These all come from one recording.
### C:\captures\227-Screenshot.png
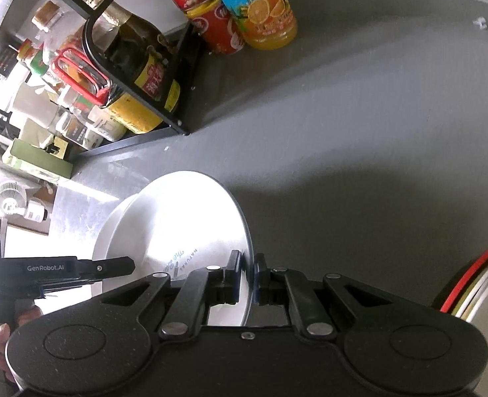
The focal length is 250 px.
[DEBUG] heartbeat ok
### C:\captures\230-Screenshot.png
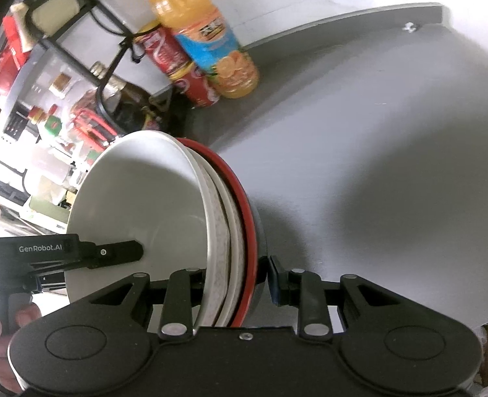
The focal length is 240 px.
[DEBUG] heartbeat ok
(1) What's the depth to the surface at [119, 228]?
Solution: approximately 7.5 inches
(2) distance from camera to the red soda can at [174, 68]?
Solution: approximately 14.4 inches
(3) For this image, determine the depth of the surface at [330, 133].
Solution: approximately 12.0 inches
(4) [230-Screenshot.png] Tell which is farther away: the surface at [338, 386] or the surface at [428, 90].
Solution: the surface at [428, 90]
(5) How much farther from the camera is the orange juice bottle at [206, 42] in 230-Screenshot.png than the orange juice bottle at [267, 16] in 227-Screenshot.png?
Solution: 2.2 inches
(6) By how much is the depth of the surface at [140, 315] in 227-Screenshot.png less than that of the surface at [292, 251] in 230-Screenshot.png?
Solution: 8.2 inches
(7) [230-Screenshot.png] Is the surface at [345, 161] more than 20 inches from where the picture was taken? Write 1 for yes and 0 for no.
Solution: 0
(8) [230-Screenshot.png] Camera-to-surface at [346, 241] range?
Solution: approximately 9.6 inches
